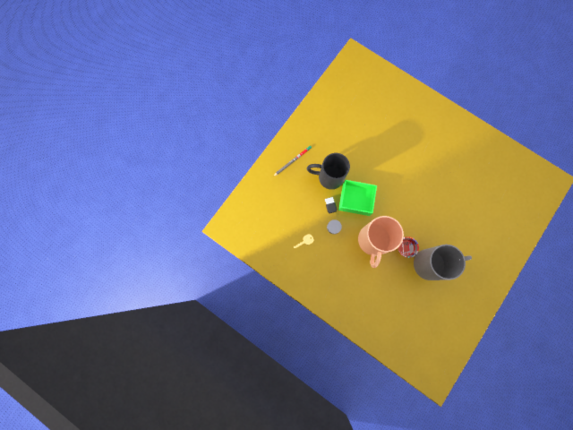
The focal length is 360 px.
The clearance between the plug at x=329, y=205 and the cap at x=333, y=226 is 2.0 centimetres.
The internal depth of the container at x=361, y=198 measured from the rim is 3.5 centimetres.
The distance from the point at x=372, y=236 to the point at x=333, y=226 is 10.9 centimetres.
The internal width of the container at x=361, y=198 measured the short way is 7.0 centimetres.
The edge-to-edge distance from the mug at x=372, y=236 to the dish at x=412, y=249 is 1.5 centimetres.
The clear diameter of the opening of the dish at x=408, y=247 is 4.8 centimetres.
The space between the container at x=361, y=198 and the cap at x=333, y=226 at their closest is 3.0 centimetres.
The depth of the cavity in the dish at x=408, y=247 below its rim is 1.6 centimetres.
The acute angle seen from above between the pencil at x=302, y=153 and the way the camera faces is 50°.
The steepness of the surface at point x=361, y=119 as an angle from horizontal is 0°.
